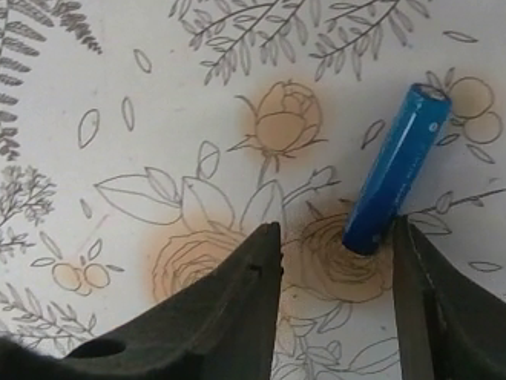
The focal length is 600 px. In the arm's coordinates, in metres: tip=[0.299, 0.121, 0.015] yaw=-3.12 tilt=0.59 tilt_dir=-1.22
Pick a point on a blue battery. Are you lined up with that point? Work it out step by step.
Blue battery: pixel (425, 108)
Spot straight below the gripper: (339, 232)
Offset right in the picture ≈ 0.021 m
Offset up in the picture ≈ 0.034 m
Picture right, in the arm's axes = (cos(yaw), sin(yaw)) = (cos(-3.12), sin(-3.12)) = (-1.000, -0.022)
Picture up, in the arm's axes = (-sin(yaw), cos(yaw)) = (0.022, -1.000)
Move = offset right * picture right + offset up * picture up = 0.021 * (-1.000, -0.022) + 0.034 * (0.022, -1.000) = (-0.020, -0.034) m
New position = tip + move = (0.299, 0.121) + (-0.020, -0.034) = (0.279, 0.087) m
Distance to move = sqrt((-0.020)^2 + (-0.034)^2) = 0.039 m
Lined up (within 0.02 m)? 0.039 >= 0.02, so no
